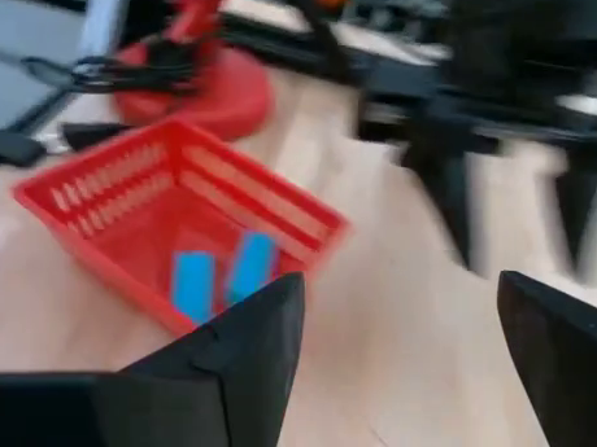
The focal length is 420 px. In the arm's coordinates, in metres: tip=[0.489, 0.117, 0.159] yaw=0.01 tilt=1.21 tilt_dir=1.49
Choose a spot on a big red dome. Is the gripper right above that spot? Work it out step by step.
Big red dome: pixel (196, 86)
Spot straight below the gripper: below the image
Gap right in the image ≈ -0.132 m
Gap up in the image ≈ 0.273 m
Image right, in the arm's axes = (cos(yaw), sin(yaw)) = (cos(0.01), sin(0.01)) = (1.000, 0.010)
Image up, in the arm's axes = (-sin(yaw), cos(yaw)) = (-0.010, 1.000)
Move = gap right × image right + gap up × image up = -0.132 × (1.000, 0.010) + 0.273 × (-0.010, 1.000) = (-0.135, 0.272) m
New position = tip + move = (0.489, 0.117) + (-0.135, 0.272) = (0.354, 0.389) m
Length of the move = √((-0.135)² + 0.272²) = 0.304 m
Lined up (within 0.02 m)? 0.304 ≥ 0.02, so no
